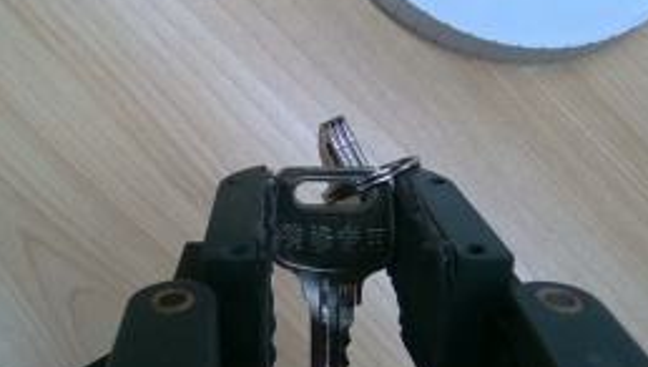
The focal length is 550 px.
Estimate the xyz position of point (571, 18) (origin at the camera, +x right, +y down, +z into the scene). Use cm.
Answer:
(10.1, -6.8, 23.1)

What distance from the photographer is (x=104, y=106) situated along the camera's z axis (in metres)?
0.22

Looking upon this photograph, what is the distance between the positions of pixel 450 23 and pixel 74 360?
0.20m

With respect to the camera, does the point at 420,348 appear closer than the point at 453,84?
Yes

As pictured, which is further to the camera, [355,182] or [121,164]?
[121,164]

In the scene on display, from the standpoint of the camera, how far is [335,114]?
0.23 meters

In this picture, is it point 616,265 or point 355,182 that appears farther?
point 616,265

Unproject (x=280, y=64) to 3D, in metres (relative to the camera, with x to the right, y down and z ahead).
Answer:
(-0.019, -0.050, 0.227)

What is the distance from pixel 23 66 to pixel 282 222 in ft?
0.56

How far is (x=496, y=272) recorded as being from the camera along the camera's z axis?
0.252 feet

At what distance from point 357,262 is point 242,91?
0.456 ft

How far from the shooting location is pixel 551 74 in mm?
240

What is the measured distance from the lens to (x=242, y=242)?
0.08 metres

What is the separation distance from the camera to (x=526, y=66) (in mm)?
239

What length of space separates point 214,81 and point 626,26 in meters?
0.17

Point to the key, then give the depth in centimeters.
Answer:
(330,257), 10.0 centimeters

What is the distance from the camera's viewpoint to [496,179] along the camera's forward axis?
0.751 feet

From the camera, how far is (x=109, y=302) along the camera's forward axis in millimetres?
204
